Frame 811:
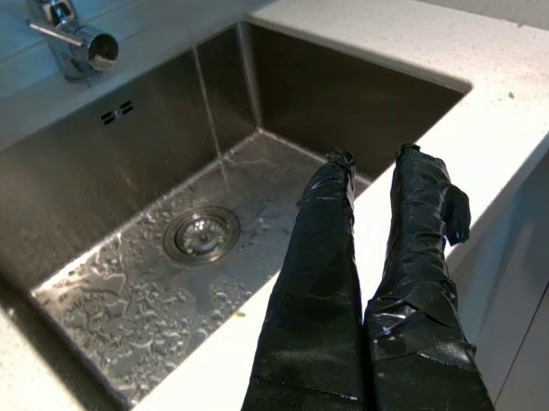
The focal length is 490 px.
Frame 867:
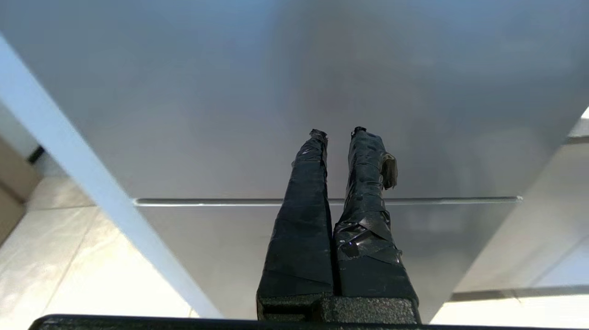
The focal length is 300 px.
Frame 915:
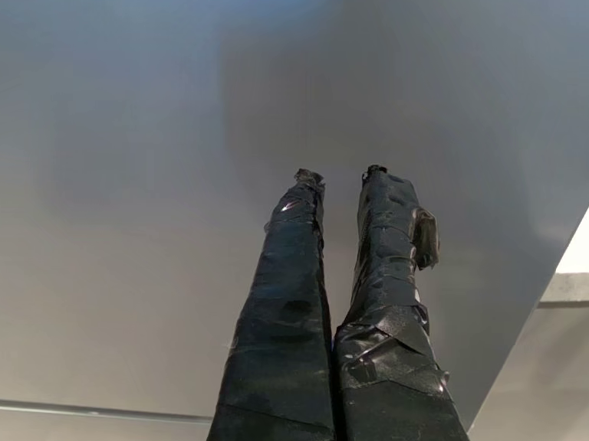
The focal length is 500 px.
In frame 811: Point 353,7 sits 29 inches from the camera.
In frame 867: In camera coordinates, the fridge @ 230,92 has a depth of 13 inches.
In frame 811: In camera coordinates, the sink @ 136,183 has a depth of 30 inches.
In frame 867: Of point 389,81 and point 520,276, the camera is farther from point 520,276.
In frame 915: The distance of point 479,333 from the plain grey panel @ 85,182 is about 8 inches.
